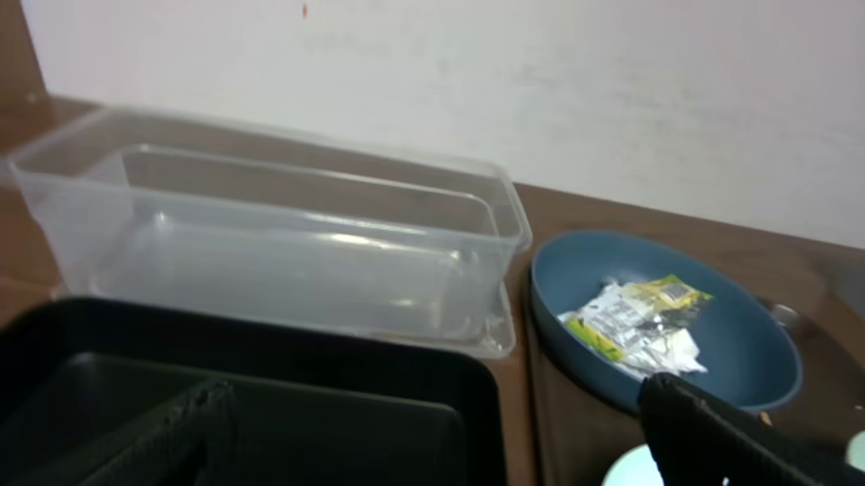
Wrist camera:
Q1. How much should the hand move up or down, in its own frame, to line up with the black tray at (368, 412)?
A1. 14.6 centimeters down.

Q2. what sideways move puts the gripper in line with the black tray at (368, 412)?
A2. 4.2 centimeters to the left.

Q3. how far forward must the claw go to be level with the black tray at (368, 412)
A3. 13.2 centimeters.

